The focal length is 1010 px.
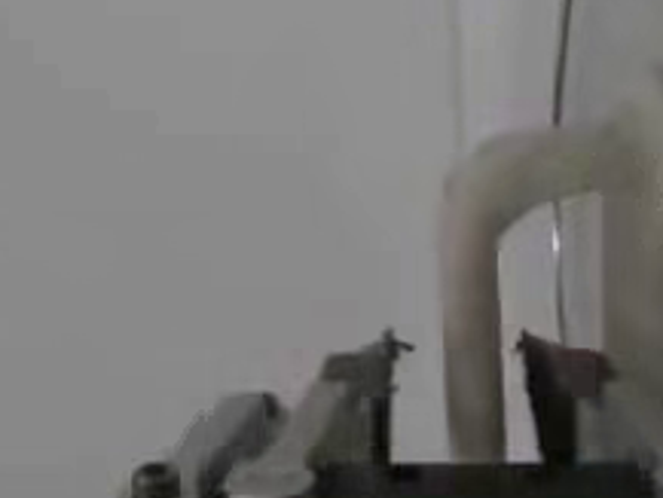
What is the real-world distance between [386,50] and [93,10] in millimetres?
148

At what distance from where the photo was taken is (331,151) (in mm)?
517

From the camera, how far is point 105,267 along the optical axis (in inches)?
20.21

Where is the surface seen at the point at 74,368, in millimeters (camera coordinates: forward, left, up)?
(519, 126, -57)

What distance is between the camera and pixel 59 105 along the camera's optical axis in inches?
19.67

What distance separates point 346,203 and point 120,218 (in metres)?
0.113

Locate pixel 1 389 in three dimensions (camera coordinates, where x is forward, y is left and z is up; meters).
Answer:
(0.516, 0.161, -0.067)

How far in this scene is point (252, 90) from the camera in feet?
1.667

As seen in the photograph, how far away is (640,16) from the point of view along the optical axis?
270mm

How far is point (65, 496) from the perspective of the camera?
1.729ft

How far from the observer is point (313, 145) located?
1.692 feet

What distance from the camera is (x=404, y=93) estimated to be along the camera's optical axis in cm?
51.7

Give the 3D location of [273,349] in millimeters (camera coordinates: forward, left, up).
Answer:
(528, 29, -50)

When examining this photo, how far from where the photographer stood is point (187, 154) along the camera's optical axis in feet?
1.671
